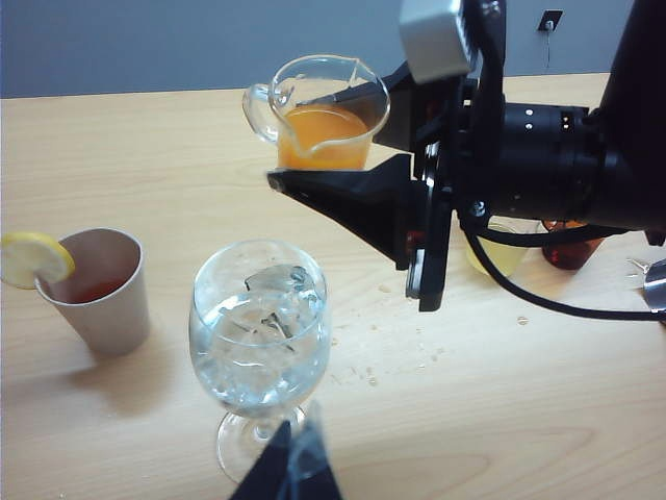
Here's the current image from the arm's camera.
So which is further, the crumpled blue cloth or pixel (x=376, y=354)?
Not in view.

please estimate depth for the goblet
~25.1 centimetres.

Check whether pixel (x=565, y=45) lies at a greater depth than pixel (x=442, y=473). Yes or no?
Yes.

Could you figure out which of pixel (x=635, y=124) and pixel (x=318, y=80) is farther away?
Pixel (x=318, y=80).

